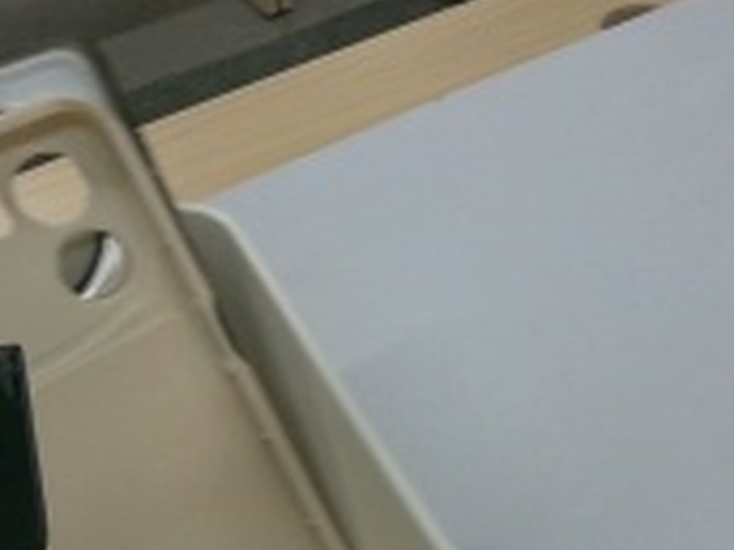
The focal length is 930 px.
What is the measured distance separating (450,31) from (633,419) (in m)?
0.301

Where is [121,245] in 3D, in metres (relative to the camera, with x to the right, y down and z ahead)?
(-0.062, -0.007, 0.240)

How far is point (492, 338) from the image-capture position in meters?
0.336

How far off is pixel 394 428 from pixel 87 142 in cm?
14.0

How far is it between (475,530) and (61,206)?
0.152 metres

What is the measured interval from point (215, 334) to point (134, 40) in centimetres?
172.8

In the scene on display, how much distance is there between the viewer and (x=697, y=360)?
0.323m

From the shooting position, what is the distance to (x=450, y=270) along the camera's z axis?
364 mm

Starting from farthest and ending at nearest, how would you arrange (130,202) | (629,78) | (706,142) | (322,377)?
(629,78) → (706,142) → (130,202) → (322,377)

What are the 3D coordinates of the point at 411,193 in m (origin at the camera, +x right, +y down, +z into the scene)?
(0.020, -0.035, 0.400)

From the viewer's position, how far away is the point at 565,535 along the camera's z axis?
0.908ft

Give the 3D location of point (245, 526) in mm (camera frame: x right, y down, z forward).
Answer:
(-32, 66, 242)

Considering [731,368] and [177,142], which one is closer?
[731,368]

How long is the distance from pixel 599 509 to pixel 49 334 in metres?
0.169

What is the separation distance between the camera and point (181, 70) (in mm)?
1763

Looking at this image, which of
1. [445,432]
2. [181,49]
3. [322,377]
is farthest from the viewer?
[181,49]

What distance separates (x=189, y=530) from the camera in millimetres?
237

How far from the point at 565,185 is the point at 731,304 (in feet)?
0.296

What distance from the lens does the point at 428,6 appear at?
6.095 feet

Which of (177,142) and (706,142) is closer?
(706,142)

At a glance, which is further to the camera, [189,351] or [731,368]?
[731,368]

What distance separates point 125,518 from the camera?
0.232 meters

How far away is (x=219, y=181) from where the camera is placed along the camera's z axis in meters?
0.453
